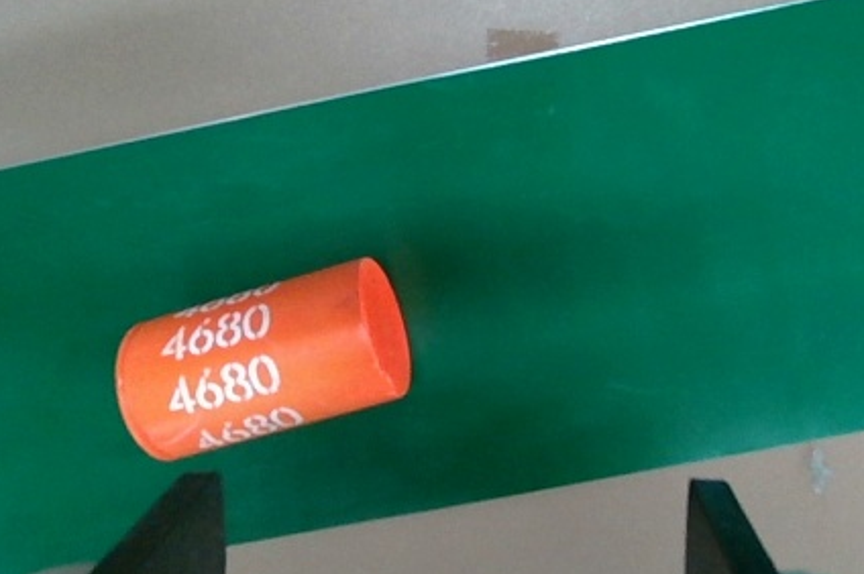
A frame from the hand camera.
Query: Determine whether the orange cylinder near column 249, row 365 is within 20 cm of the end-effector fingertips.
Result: yes
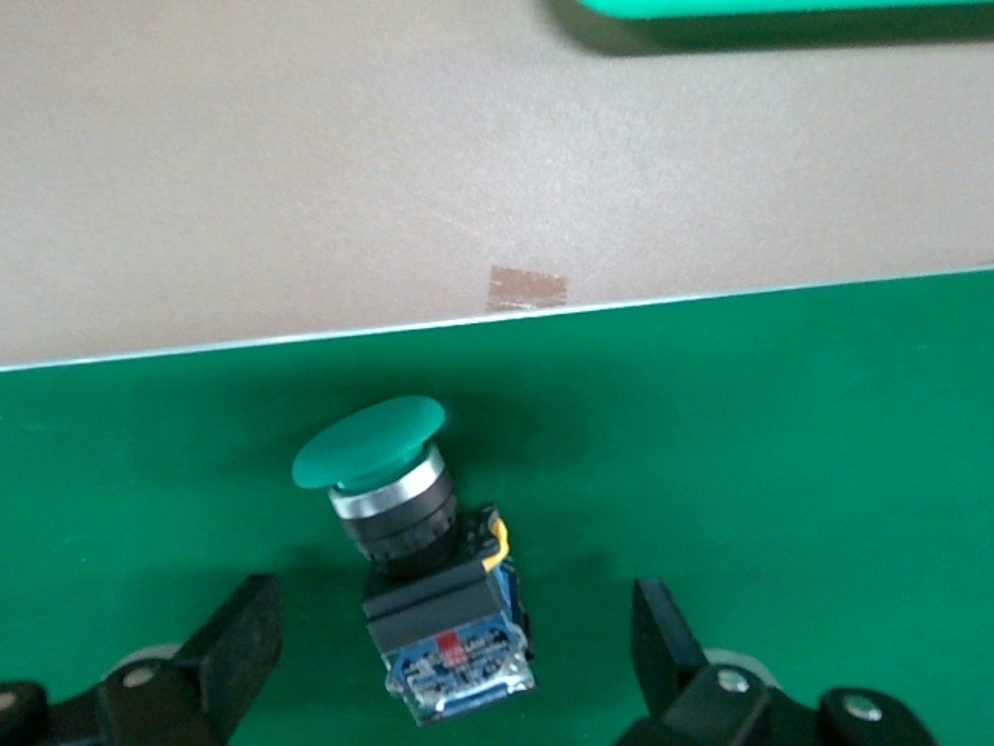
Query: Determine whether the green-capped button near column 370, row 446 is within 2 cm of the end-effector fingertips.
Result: no
